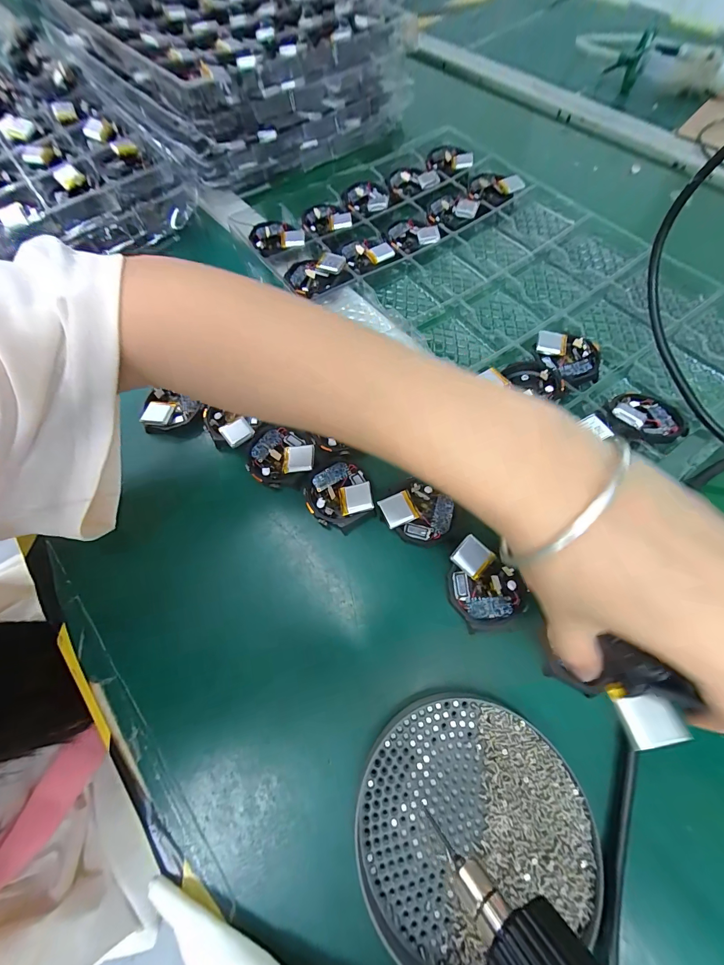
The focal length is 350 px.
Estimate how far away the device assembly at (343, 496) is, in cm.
24.9
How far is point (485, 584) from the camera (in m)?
0.213
